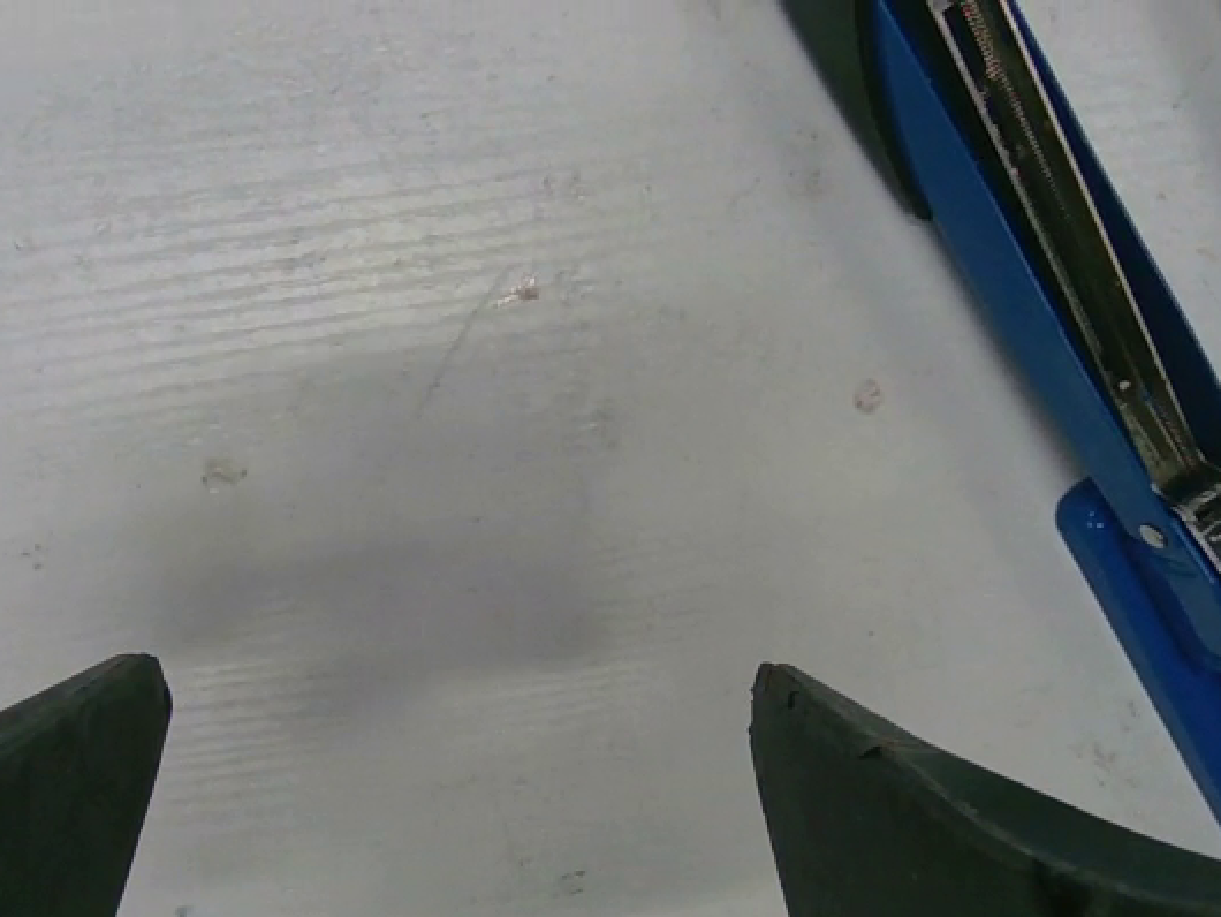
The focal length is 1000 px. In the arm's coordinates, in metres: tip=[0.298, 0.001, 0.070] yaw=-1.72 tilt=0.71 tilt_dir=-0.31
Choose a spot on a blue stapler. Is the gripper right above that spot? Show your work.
Blue stapler: pixel (931, 63)
Where the gripper would land: (428, 590)
Offset right in the image ≈ 0.090 m
Offset up in the image ≈ 0.101 m
Image right, in the arm's axes = (cos(yaw), sin(yaw)) = (cos(-1.72), sin(-1.72)) = (-0.149, -0.989)
Image up, in the arm's axes = (-sin(yaw), cos(yaw)) = (0.989, -0.149)
Move = offset right × image right + offset up × image up = 0.090 × (-0.149, -0.989) + 0.101 × (0.989, -0.149) = (0.086, -0.104) m
Goal = tip + move = (0.298, 0.001) + (0.086, -0.104) = (0.384, -0.103) m
Length of the move = √(0.086² + (-0.104)²) = 0.135 m
Lined up (within 0.02 m)? 0.135 ≥ 0.02, so no
